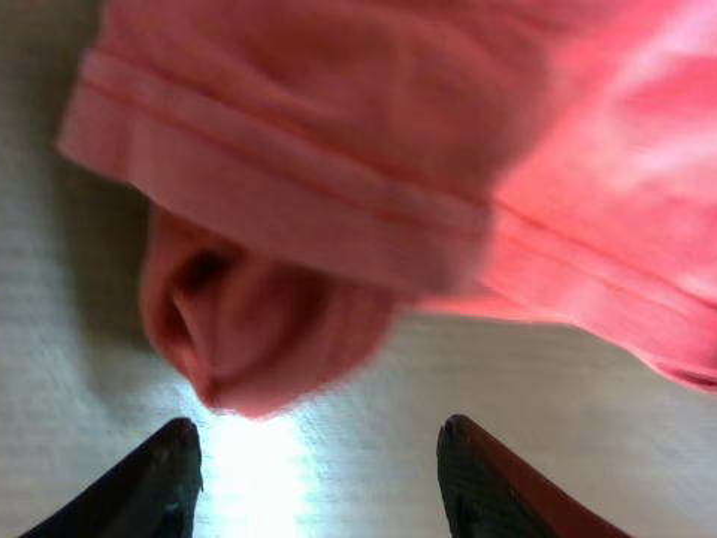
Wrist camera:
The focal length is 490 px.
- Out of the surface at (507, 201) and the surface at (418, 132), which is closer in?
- the surface at (418, 132)
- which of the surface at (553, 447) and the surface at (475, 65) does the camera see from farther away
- the surface at (553, 447)
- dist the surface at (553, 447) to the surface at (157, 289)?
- 12.4 centimeters
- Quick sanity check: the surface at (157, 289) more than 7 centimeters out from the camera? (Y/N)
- Y
